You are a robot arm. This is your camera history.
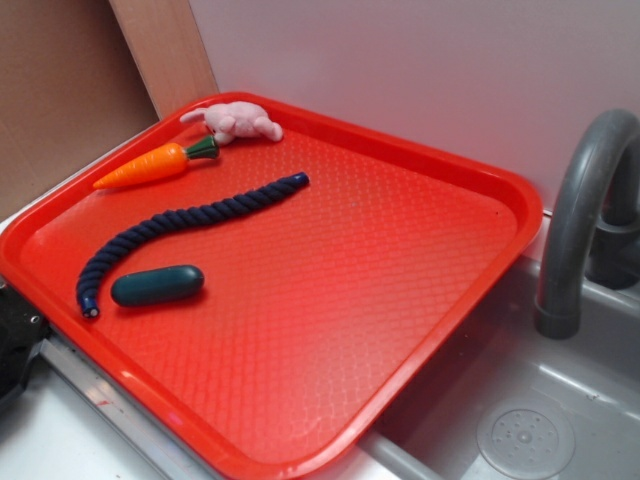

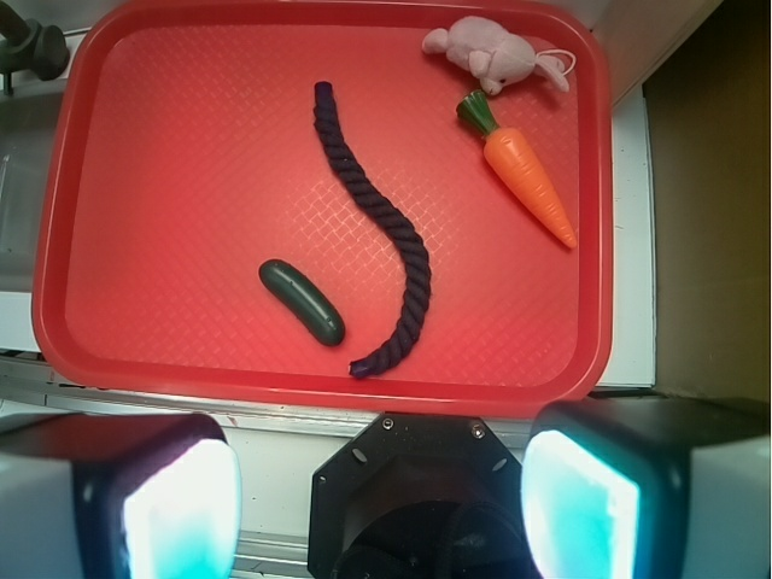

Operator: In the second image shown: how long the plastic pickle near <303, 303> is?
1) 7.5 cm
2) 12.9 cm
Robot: 1
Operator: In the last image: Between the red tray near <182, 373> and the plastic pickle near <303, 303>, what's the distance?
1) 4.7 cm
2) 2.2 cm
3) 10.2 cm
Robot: 3
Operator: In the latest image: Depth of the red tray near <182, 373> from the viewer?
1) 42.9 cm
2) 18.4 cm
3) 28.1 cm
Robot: 3
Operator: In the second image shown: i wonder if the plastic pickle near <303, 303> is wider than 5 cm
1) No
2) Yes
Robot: 1
